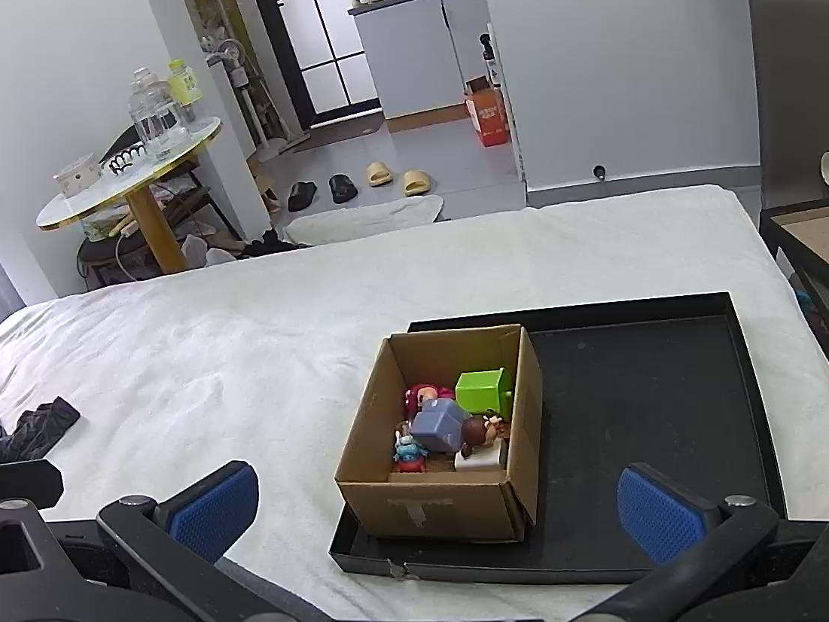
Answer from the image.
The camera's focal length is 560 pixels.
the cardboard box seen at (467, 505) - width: 165 mm
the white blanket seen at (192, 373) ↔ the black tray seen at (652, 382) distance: 647 mm
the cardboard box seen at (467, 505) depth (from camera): 412 mm
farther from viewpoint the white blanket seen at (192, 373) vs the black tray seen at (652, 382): The white blanket
